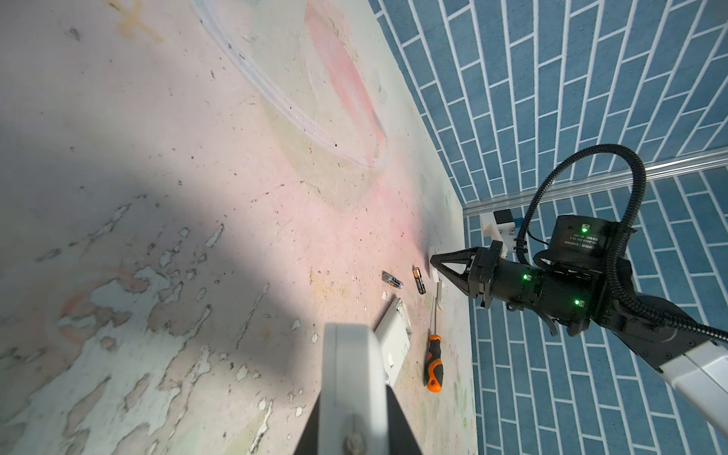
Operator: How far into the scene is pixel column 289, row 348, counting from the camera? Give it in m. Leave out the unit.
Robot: 0.185
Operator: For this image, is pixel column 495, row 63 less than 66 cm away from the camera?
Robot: Yes
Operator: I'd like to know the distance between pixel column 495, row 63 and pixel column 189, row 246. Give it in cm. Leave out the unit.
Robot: 58.9
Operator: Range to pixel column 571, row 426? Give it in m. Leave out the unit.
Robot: 0.606
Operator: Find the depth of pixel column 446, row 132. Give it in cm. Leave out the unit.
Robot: 63.5
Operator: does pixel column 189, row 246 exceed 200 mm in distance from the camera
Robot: No
